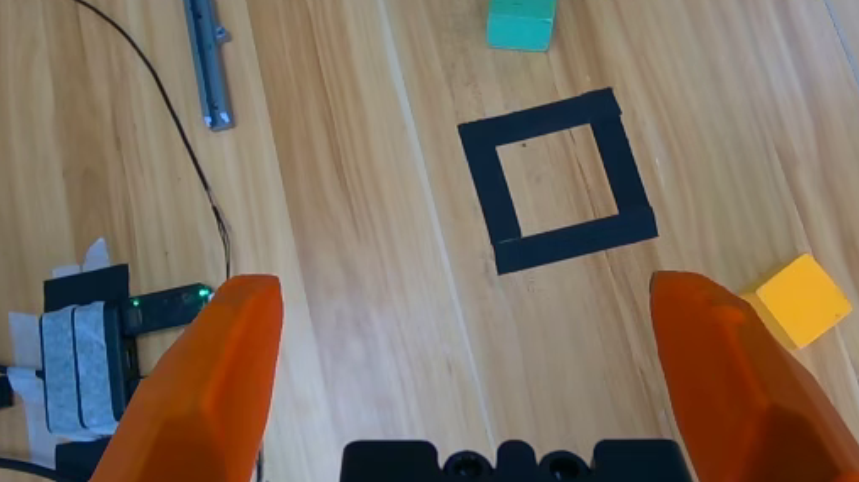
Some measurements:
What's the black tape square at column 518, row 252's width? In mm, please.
Something like 100 millimeters.
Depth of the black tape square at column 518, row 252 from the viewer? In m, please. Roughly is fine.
Roughly 0.41 meters.
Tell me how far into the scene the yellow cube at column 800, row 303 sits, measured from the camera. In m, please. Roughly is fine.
It's 0.36 meters away.
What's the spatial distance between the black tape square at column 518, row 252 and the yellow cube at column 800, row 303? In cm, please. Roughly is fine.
Somewhere around 16 centimeters.
